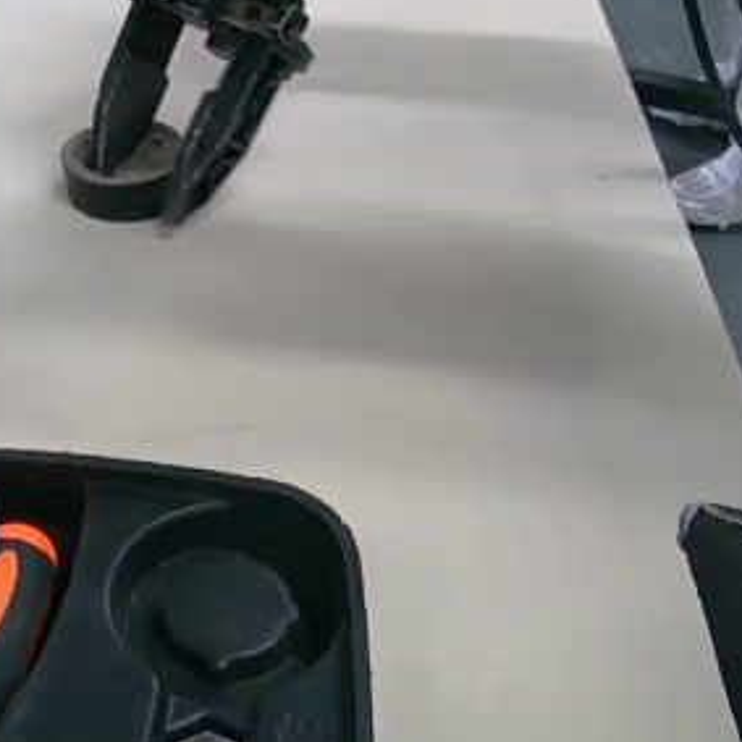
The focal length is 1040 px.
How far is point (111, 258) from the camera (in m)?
0.38
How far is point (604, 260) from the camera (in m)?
0.39
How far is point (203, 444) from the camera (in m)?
0.32
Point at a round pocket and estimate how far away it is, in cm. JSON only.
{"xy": [218, 617], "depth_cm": 25.2}
